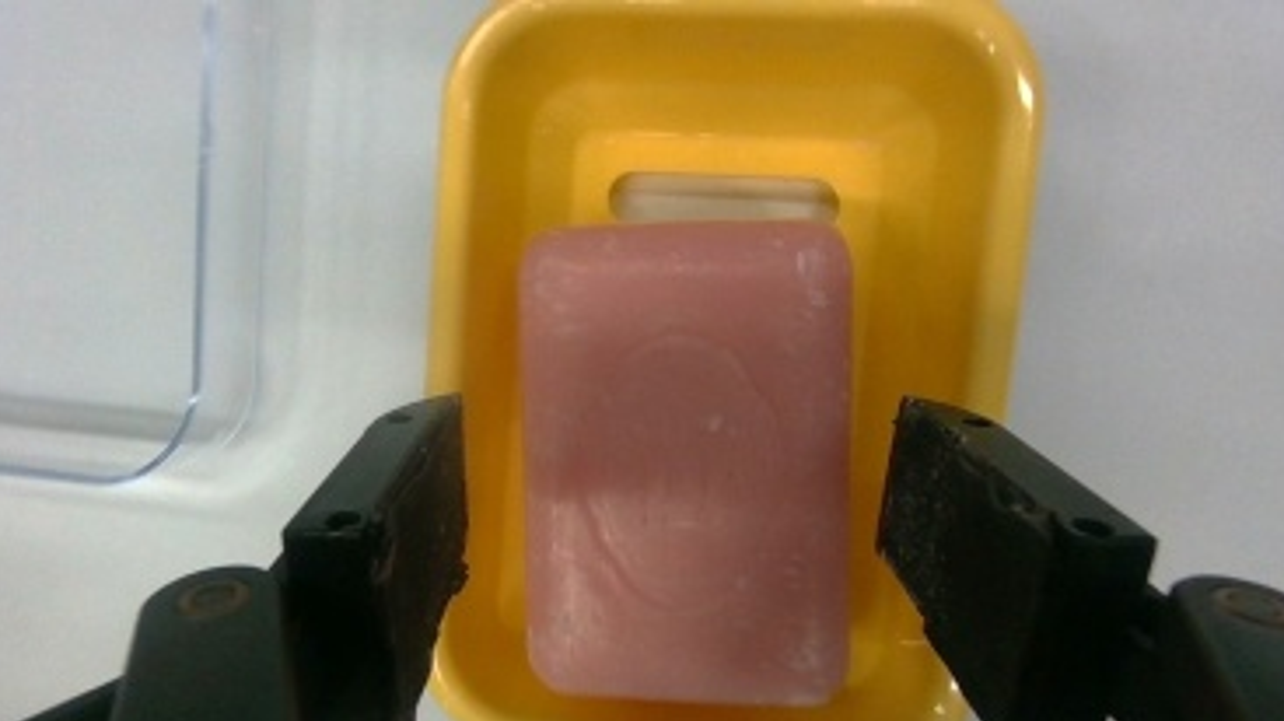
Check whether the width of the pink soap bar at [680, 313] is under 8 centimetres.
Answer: Yes
